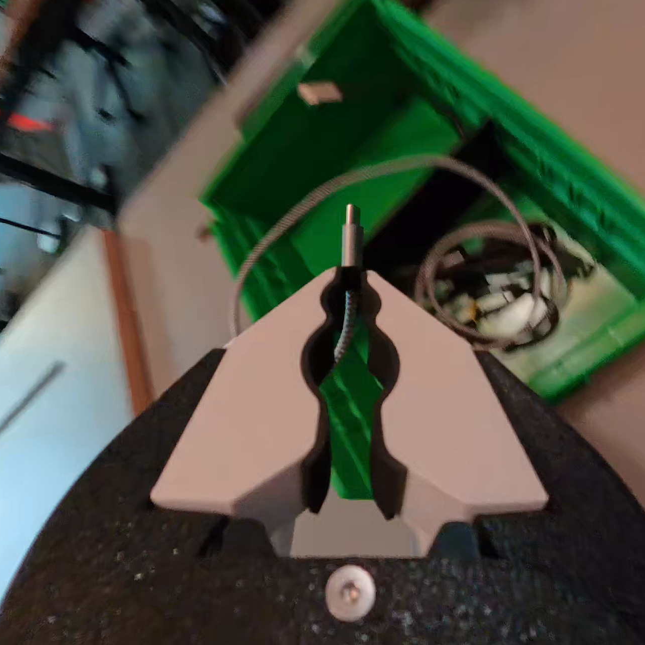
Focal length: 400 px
Prompt: What's the distance to the green bin at pixel (341, 137) from the camera position? I need it in meters.
Response: approximately 0.369 meters

Prompt: Tell me: the point at (564, 480) or the point at (570, 19), which is nearer the camera?
Response: the point at (564, 480)

Prompt: Judge whether the point at (82, 125) lies more than 3.9 meters away from the camera. Answer yes or no.
Response: no

Prompt: The point at (255, 576) closer than the point at (315, 394)? Answer yes or no.
Response: yes

Prompt: Now find how far the green bin at pixel (341, 137) is from the point at (82, 125). I need it in meters.
Response: approximately 3.056 meters

Prompt: nearer the camera? the point at (313, 186) or the point at (4, 356)
Response: the point at (313, 186)

